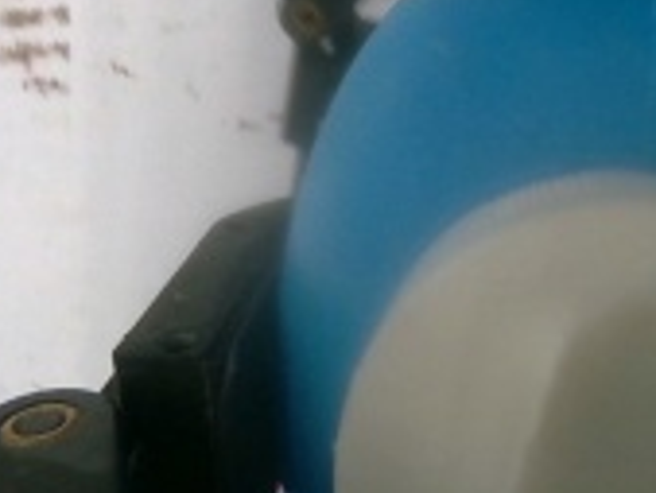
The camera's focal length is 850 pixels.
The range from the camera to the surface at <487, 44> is 3 in.
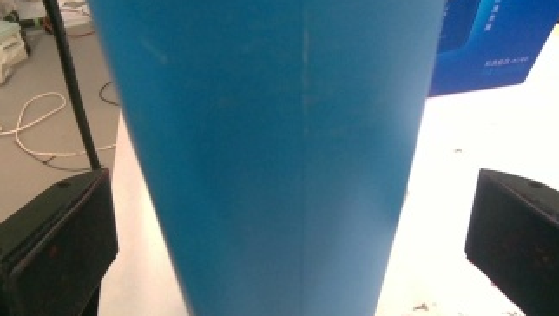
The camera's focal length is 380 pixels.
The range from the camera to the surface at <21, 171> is 49 in.
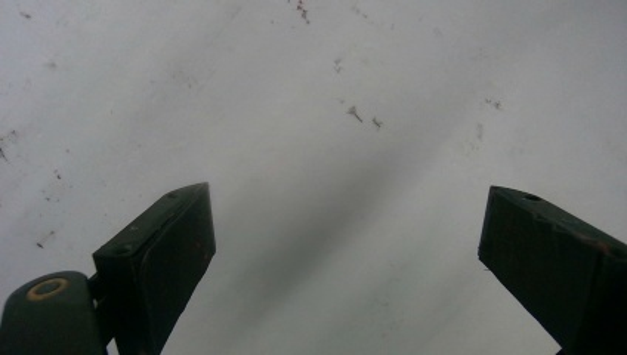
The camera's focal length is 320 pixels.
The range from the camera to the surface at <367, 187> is 7 in.
